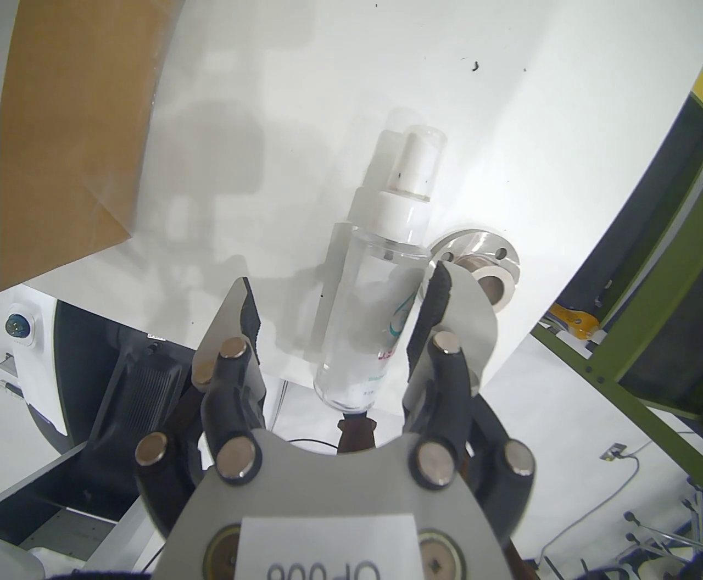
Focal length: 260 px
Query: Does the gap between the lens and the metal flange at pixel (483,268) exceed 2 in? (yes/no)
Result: yes
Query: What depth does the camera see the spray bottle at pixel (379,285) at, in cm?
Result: about 11.6 cm
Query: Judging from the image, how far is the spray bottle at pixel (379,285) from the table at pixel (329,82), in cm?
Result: about 9.6 cm
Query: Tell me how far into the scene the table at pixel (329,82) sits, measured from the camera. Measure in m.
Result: about 0.118 m
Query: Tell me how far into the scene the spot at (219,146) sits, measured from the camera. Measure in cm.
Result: about 12.8 cm
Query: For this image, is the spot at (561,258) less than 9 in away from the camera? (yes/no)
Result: yes
